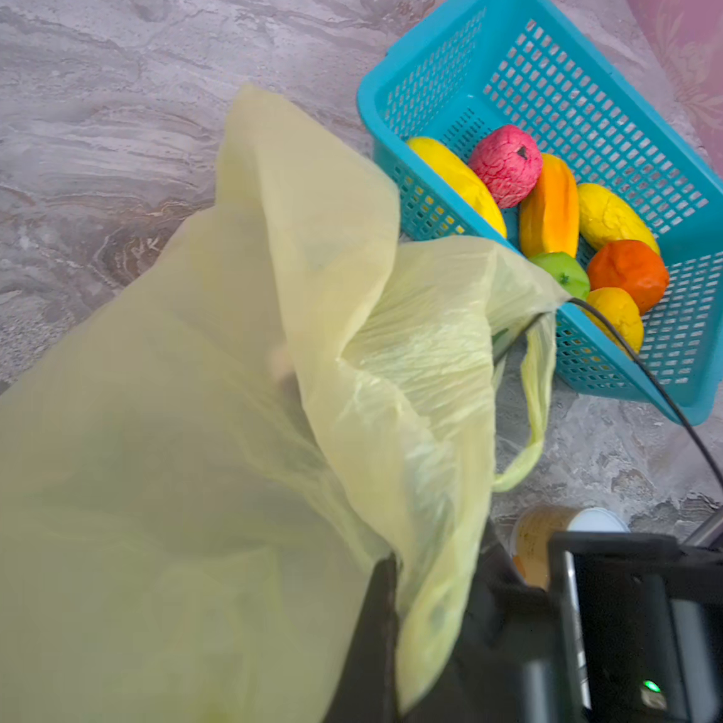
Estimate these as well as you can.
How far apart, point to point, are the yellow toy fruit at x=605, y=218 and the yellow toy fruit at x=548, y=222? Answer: 8.7 cm
